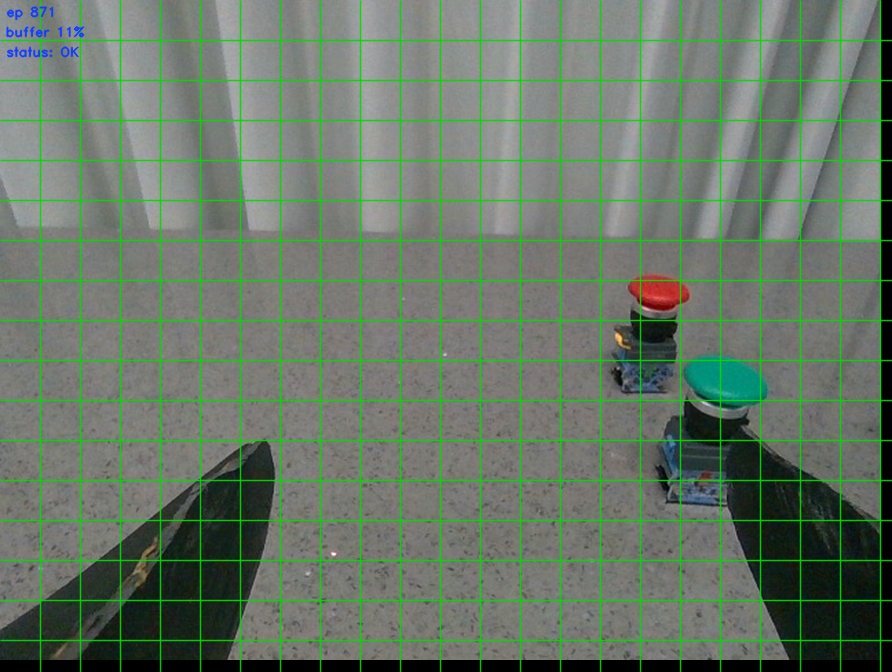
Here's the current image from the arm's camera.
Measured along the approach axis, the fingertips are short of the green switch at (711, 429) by 13.5 centimeters.
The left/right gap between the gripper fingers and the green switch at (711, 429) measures 12.6 centimeters to the right.
